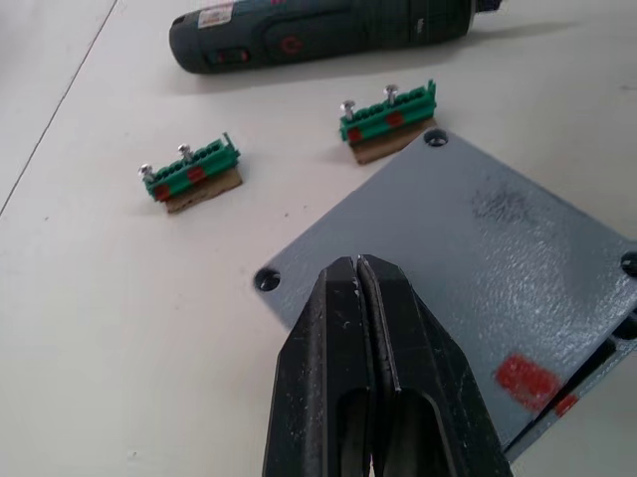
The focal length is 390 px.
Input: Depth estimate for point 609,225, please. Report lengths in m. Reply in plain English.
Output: In this image, the depth of point 609,225 is roughly 0.160m.
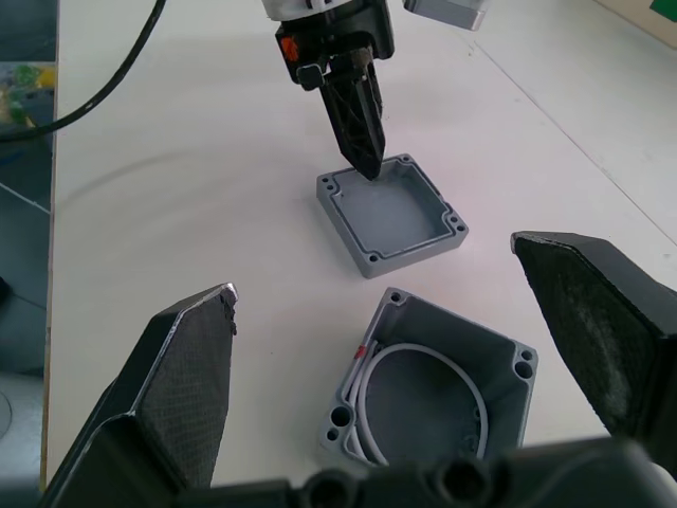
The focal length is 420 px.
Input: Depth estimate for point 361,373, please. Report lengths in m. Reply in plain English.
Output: In this image, the depth of point 361,373 is roughly 0.190m.
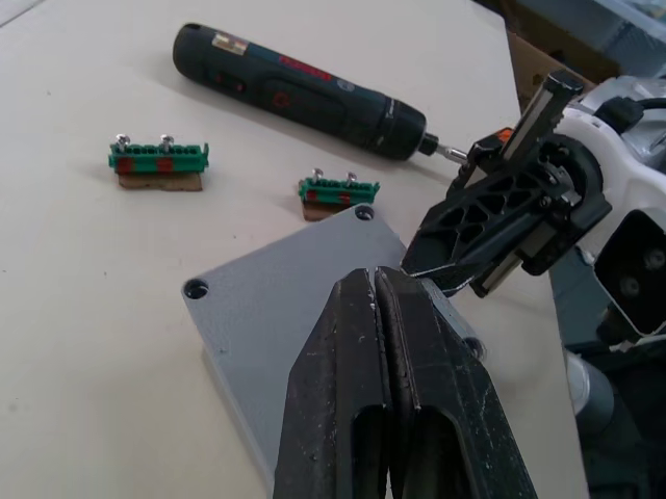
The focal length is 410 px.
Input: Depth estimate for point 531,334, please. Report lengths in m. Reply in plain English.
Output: In this image, the depth of point 531,334 is roughly 0.257m.
